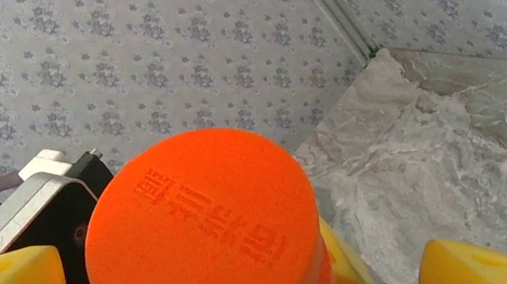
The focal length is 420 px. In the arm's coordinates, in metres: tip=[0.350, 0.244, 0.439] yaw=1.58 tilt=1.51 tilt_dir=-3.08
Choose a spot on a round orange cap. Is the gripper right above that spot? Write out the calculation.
Round orange cap: at (204, 233)
Where the gripper would land: (241, 263)
Gap right in the image ≈ 0.003 m
Gap up in the image ≈ -0.004 m
Image right, in the arm's axes = (cos(yaw), sin(yaw)) = (cos(1.58), sin(1.58)) = (-0.009, 1.000)
Image up, in the arm's axes = (-sin(yaw), cos(yaw)) = (-1.000, -0.009)
Move = gap right · image right + gap up · image up = 0.003 · (-0.009, 1.000) + (-0.004) · (-1.000, -0.009) = (0.004, 0.003) m
Target = tip + move = (0.350, 0.244) + (0.004, 0.003) = (0.354, 0.247) m
Distance to move = √(0.004² + 0.003²) = 0.005 m
Lined up (within 0.02 m)? 0.005 < 0.02, so yes
